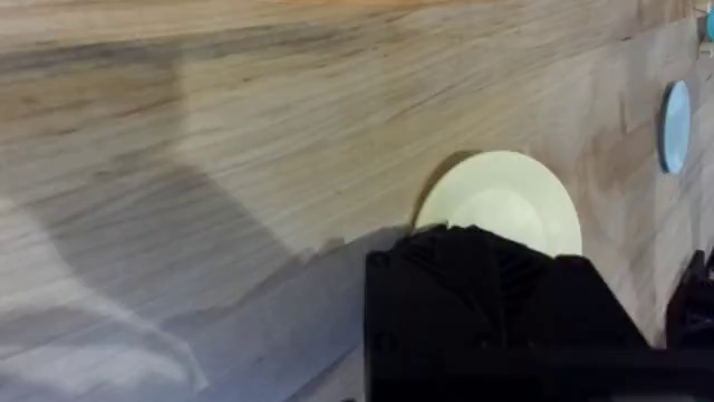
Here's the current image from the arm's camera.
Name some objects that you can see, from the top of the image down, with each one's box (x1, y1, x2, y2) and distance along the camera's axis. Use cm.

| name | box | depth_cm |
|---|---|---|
| light blue plate | [659, 82, 692, 174] | 50.6 |
| pale yellow plate | [416, 151, 582, 257] | 19.9 |

